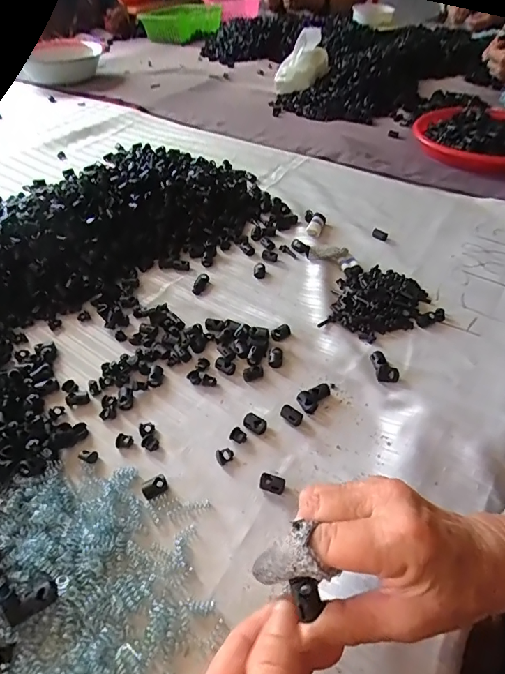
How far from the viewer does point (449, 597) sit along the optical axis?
19.4cm

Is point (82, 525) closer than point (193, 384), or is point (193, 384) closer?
point (82, 525)

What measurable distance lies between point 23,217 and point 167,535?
41.2 centimetres

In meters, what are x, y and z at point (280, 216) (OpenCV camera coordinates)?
(0.040, -0.169, 0.576)

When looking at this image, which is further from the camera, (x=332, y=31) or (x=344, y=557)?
(x=332, y=31)

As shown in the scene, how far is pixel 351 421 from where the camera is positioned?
0.368 m

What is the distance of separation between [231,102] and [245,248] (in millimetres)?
531

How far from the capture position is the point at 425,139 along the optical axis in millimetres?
612

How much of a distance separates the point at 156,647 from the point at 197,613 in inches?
1.14

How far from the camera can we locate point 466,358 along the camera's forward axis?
15.50 inches

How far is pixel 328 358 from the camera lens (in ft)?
1.336

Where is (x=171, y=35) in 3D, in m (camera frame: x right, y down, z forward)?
(-0.249, -0.925, 1.259)

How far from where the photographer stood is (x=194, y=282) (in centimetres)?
49.4

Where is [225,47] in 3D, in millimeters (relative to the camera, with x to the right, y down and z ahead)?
(-72, -772, 1096)

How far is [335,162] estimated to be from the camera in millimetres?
667

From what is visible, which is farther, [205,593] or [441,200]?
[441,200]

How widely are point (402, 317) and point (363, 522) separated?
272 millimetres

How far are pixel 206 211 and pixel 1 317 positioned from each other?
28.3cm

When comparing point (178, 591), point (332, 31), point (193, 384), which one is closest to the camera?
point (178, 591)

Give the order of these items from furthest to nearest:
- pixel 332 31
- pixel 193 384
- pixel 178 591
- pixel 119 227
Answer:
pixel 332 31 → pixel 119 227 → pixel 193 384 → pixel 178 591

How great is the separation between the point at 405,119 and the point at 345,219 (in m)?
0.282

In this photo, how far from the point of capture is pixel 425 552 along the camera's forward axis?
0.187 metres

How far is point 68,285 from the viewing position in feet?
1.542
